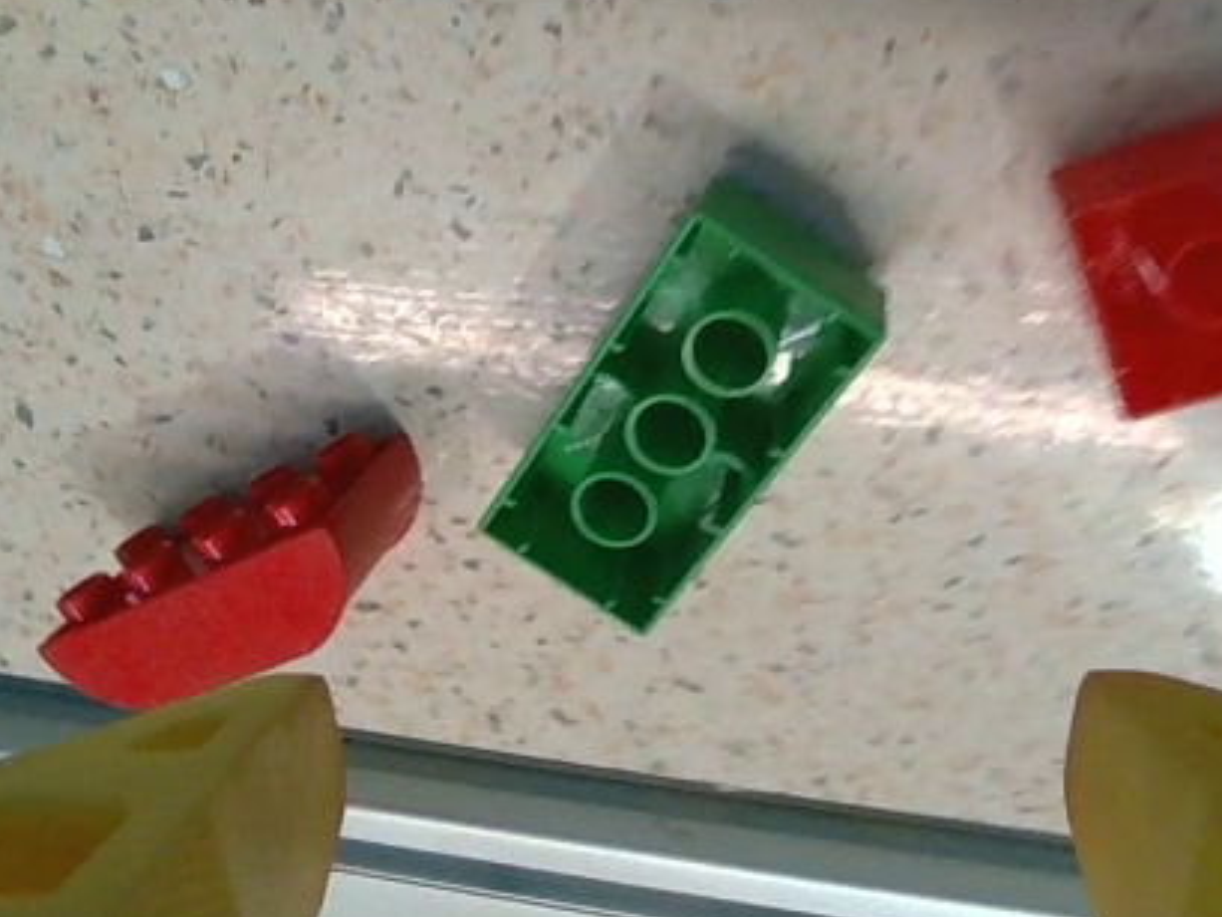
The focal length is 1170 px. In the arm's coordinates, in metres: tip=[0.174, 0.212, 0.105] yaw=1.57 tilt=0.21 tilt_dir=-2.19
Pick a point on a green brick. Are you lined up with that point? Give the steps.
Green brick: at (751, 327)
Going straight down, the gripper lands at: (796, 363)
Error right in the image ≈ -0.007 m
Error up in the image ≈ 0.004 m
Image right, in the arm's axes = (cos(yaw), sin(yaw)) = (cos(1.57), sin(1.57)) = (0.001, 1.000)
Image up, in the arm's axes = (-sin(yaw), cos(yaw)) = (-1.000, 0.001)
Move = error right × image right + error up × image up = -0.007 × (0.001, 1.000) + 0.004 × (-1.000, 0.001) = (-0.004, -0.007) m
Target = tip + move = (0.174, 0.212) + (-0.004, -0.007) = (0.170, 0.205) m
Length of the move = √((-0.004)² + (-0.007)²) = 0.008 m
Lined up (within 0.02 m)? 0.008 < 0.02, so yes
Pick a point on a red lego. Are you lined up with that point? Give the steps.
Red lego: at (1208, 237)
Going straight down, the gripper lands at: (796, 363)
Error right in the image ≈ 0.052 m
Error up in the image ≈ 0.022 m
Image right, in the arm's axes = (cos(yaw), sin(yaw)) = (cos(1.57), sin(1.57)) = (0.001, 1.000)
Image up, in the arm's axes = (-sin(yaw), cos(yaw)) = (-1.000, 0.001)
Move = error right × image right + error up × image up = 0.052 × (0.001, 1.000) + 0.022 × (-1.000, 0.001) = (-0.022, 0.052) m
Target = tip + move = (0.174, 0.212) + (-0.022, 0.052) = (0.152, 0.264) m
Length of the move = √((-0.022)² + 0.052²) = 0.056 m
Lined up (within 0.02 m)? 0.056 ≥ 0.02, so no
